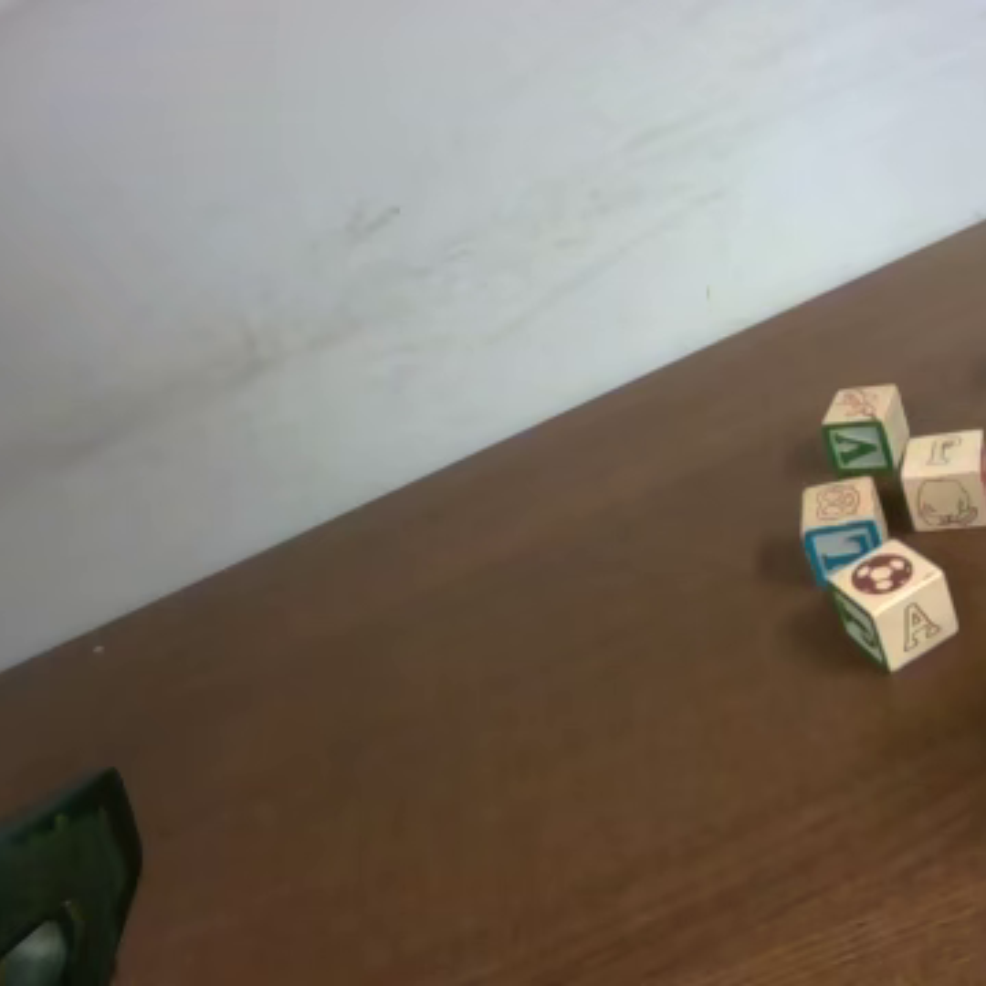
### In gripper-forward terms, how far away is the beige block at (949, 477) from the tips?
10 in from the fingertips.

### Sideways, where's the beige block at (949, 477) compared to the fingertips?
Just about 6 in to the right.

